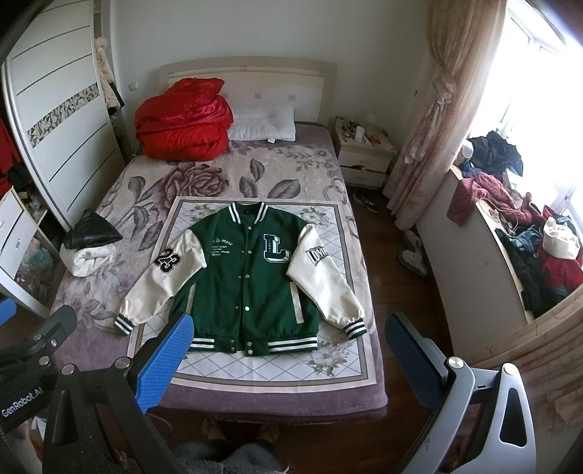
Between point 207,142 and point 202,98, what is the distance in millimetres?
311

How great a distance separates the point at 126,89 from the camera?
1.36 metres

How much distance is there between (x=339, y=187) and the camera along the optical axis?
1.26 meters

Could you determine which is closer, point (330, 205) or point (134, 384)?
point (134, 384)

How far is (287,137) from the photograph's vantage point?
4.910ft

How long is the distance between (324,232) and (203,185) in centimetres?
70.4

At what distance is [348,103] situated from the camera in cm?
166.9

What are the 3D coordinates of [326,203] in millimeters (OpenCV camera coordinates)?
(182, -175, 1160)

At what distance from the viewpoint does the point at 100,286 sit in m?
0.71

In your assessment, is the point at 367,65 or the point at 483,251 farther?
the point at 367,65

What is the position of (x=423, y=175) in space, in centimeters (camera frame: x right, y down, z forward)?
(91.3, -43.8, 134.1)

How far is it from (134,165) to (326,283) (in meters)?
1.46

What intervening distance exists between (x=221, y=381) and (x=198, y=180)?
3.374 ft

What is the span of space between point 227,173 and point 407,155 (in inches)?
47.04

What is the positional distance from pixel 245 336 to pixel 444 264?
4.431 ft

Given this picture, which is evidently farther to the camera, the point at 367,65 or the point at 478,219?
the point at 367,65

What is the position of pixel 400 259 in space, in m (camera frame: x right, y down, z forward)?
(0.785, 0.156, 1.498)

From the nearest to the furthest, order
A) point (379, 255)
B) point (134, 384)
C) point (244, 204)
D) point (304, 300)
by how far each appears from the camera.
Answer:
point (134, 384) → point (304, 300) → point (244, 204) → point (379, 255)

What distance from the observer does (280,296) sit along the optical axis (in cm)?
79.8

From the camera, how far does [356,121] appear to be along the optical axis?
1793 mm

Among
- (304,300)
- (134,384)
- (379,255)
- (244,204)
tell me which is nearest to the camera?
(134,384)

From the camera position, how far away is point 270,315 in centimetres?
74.7

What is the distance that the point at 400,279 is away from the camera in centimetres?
141.1
